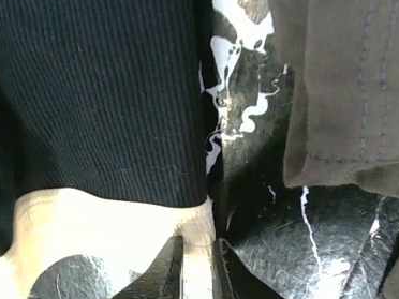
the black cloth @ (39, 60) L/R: Left.
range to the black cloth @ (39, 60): 122 mm.
